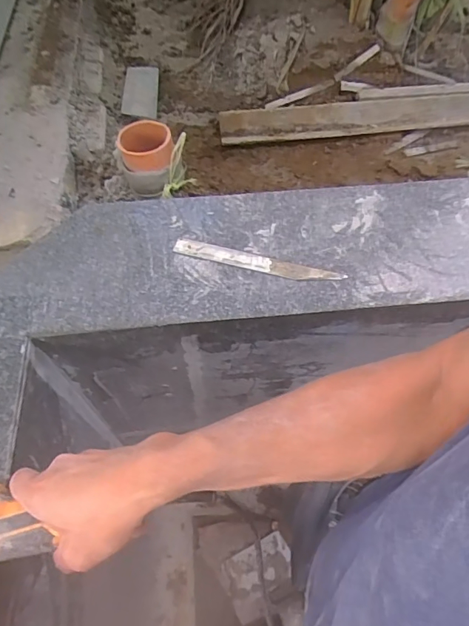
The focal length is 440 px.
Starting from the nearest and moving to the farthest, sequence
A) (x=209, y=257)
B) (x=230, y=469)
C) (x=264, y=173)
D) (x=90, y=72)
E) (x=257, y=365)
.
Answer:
(x=230, y=469) < (x=209, y=257) < (x=257, y=365) < (x=264, y=173) < (x=90, y=72)

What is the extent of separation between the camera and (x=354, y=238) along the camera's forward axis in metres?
0.611

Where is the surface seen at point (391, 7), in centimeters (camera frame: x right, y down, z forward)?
(30.1, -58.6, 85.0)

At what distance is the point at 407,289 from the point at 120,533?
1.425ft

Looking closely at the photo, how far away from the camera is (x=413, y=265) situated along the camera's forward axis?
0.589 meters

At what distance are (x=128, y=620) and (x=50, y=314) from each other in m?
1.024

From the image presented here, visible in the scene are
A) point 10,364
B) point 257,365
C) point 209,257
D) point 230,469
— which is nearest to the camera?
point 230,469

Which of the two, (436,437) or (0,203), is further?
(0,203)

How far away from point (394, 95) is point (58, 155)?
0.645 metres

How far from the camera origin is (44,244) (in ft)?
2.014

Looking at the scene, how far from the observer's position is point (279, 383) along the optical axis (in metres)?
0.759

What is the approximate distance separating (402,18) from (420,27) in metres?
0.052

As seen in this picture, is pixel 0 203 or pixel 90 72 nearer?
pixel 0 203

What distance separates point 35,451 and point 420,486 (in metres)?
0.472

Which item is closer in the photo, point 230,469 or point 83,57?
point 230,469

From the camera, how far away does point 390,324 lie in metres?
0.601

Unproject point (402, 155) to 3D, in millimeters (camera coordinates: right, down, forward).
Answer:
(324, -302, 852)

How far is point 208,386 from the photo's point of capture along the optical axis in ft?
2.428

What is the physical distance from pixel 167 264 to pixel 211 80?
2.014ft

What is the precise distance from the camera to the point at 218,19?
108.0cm

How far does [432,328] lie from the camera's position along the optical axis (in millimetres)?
621

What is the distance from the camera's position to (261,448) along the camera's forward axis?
0.320 m

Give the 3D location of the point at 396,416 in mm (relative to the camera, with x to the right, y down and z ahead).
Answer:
(115, 74, 316)
